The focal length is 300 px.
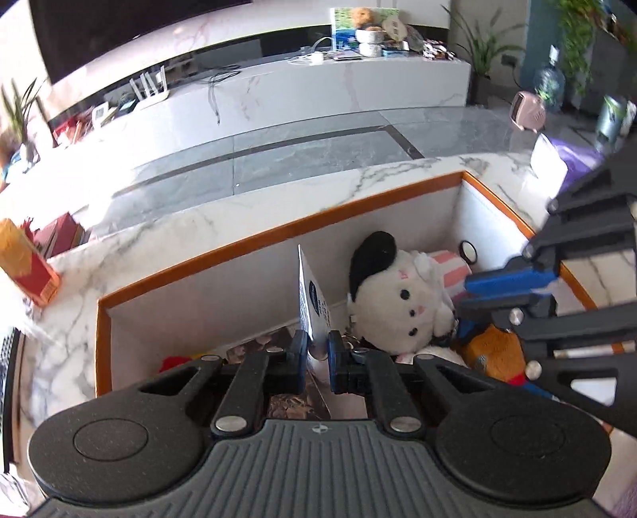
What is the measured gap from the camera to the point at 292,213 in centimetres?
38.6

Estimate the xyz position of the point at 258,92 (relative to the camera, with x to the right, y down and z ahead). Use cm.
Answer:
(-31.0, -88.3, 131.0)

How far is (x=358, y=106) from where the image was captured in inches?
58.57

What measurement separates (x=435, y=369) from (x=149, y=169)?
167.7 cm

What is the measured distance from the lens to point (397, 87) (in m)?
1.432

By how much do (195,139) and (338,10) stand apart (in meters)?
1.088

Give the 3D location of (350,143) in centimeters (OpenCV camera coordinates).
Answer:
(14.4, -56.0, 127.4)

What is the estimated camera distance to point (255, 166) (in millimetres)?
1222

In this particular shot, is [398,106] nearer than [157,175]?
No

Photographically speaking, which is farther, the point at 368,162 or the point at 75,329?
the point at 368,162

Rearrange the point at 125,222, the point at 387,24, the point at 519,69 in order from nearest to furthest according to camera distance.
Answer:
the point at 125,222 < the point at 387,24 < the point at 519,69

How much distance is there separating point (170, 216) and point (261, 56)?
1.523 metres

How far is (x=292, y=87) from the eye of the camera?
1.333 m

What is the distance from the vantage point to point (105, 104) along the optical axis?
1.230 m

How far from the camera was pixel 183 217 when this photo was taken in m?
0.409

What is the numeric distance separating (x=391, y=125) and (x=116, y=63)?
1.600 meters

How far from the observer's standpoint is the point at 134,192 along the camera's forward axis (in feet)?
4.115

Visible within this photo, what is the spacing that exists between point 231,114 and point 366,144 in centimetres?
72.4

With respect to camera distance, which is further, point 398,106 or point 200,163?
point 398,106

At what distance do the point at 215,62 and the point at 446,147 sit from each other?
135.1 cm

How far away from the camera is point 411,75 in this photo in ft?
4.532

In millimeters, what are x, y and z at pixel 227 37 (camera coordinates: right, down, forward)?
(-501, -1246, 1211)

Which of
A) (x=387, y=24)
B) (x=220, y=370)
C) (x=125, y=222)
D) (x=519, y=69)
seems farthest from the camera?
(x=519, y=69)
